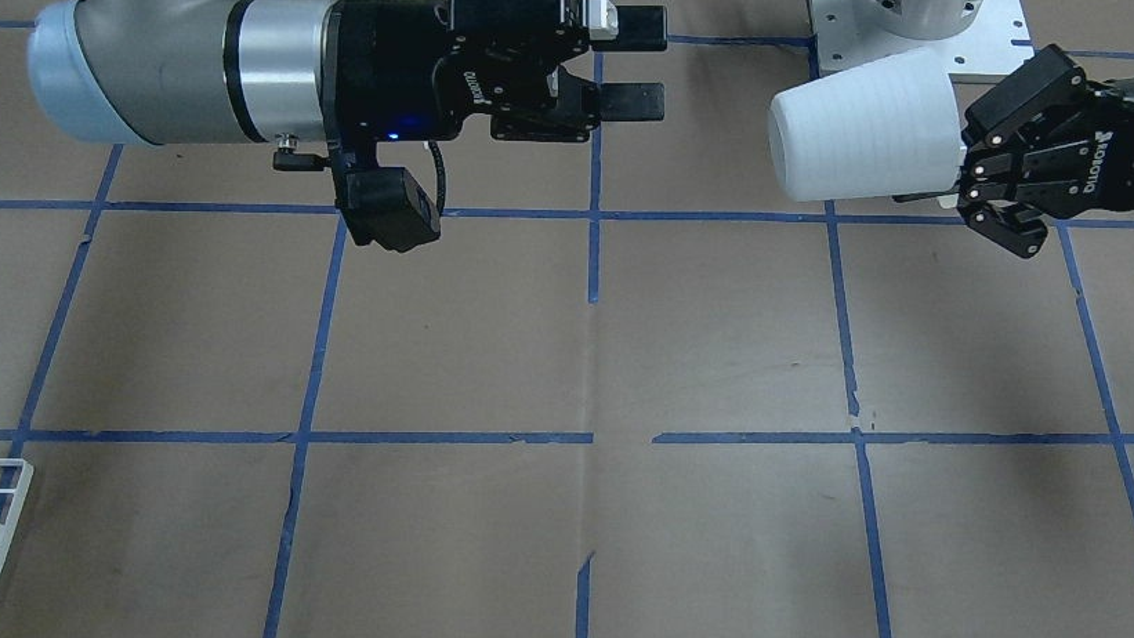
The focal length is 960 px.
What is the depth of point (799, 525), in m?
0.824
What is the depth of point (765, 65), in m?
1.083
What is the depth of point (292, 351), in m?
0.883
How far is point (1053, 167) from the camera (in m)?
0.542
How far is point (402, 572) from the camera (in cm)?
79.0
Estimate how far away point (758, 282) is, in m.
0.943
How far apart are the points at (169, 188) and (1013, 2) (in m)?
0.955
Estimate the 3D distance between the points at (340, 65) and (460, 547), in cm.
45.2
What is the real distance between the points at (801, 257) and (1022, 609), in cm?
37.3
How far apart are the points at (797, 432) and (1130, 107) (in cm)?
43.2
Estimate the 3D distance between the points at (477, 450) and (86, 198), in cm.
48.2
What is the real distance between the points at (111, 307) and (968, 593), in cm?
81.1
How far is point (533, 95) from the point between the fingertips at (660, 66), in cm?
7.2
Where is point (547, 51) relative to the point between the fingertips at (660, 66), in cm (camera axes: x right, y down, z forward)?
-5.6, 0.4, -4.9
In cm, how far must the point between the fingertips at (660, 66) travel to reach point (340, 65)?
16.6
